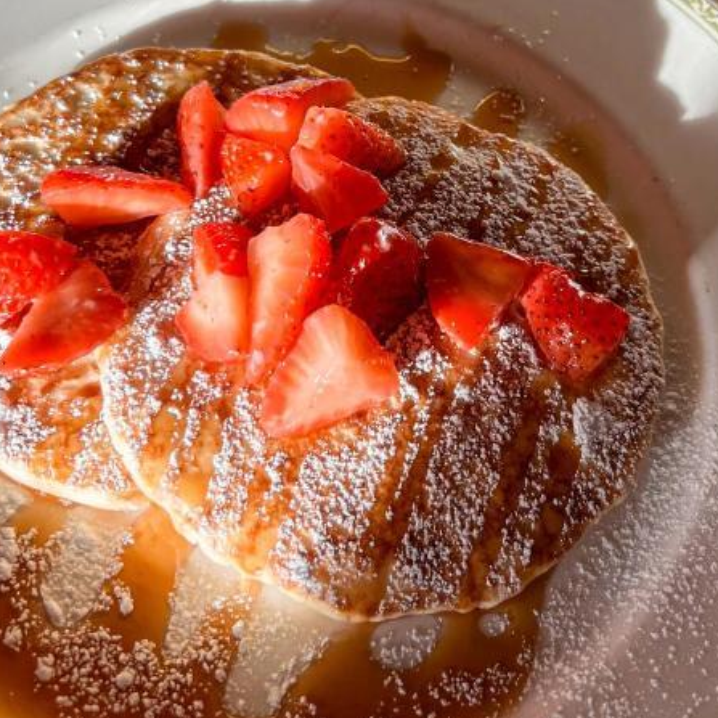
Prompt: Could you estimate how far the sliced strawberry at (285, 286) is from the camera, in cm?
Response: 40.3 cm

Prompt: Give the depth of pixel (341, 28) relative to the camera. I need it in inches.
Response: 18.5 in

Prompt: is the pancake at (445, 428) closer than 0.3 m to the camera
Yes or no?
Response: no

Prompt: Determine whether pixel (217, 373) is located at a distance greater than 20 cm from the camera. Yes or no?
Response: yes

